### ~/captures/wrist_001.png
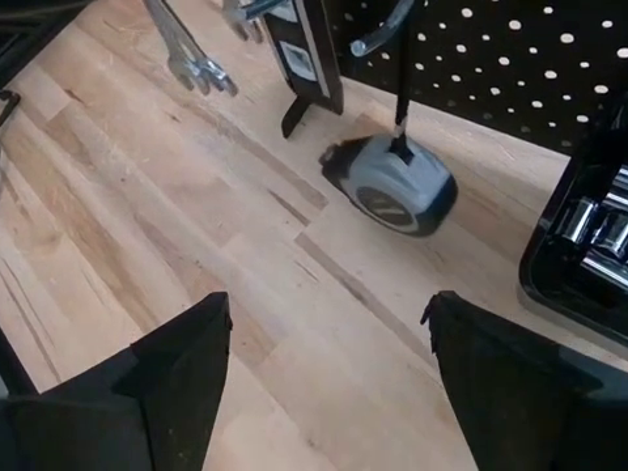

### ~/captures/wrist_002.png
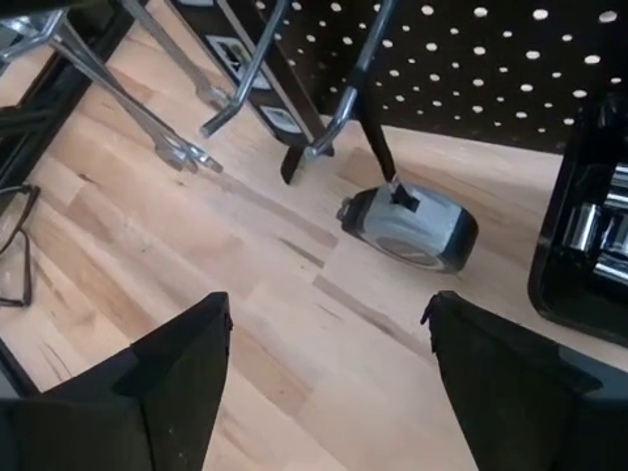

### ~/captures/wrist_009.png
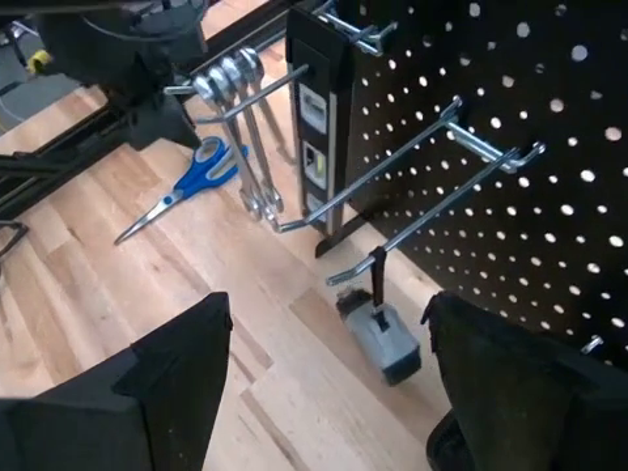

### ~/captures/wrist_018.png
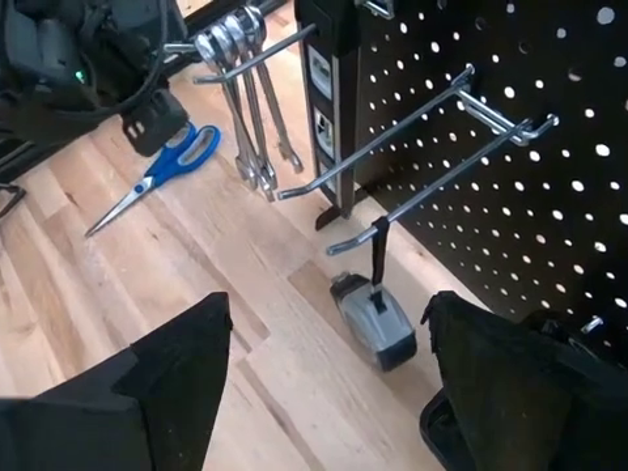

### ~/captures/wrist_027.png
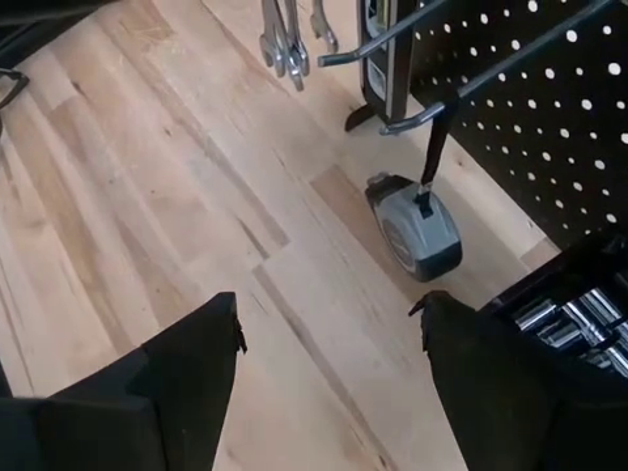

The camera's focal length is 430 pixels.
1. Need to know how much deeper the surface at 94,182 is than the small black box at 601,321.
~16.8 cm
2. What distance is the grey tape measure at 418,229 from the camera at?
~23.2 cm
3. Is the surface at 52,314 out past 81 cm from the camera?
no
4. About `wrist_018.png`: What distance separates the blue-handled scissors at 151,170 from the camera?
~50.4 cm
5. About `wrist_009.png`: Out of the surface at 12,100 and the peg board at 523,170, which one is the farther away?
the surface at 12,100
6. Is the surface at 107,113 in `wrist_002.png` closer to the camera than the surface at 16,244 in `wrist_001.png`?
no
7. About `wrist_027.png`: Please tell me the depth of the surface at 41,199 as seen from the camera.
~42.2 cm
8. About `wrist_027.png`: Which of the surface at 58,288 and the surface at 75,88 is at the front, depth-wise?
the surface at 58,288
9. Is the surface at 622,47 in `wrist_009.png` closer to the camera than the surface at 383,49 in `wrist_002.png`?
yes
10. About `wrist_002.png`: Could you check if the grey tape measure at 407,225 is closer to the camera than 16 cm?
no
